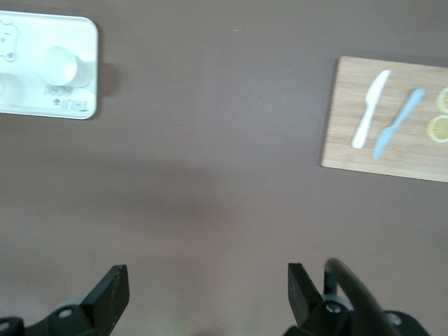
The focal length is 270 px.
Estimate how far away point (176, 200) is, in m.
0.64
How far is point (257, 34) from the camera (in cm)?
58.1
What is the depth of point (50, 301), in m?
0.69
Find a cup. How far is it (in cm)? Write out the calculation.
Position in the image: (63, 68)
Opposite edges: (42, 58), (88, 81)
Apparent size = sqrt((88 - 42)^2 + (81 - 58)^2) = 51 px
Physical size ≈ 10.9 cm
Distance from the camera = focal length * physical size / apparent size = 270 * 10.9 / 51 = 57.7 cm
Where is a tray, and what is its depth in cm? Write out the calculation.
Position in the image: (29, 34)
Opposite edges: (47, 116), (49, 15)
Apparent size = sqrt((49 - 47)^2 + (116 - 15)^2) = 101 px
Physical size ≈ 22.2 cm
Distance from the camera = focal length * physical size / apparent size = 270 * 22.2 / 101 = 59.3 cm
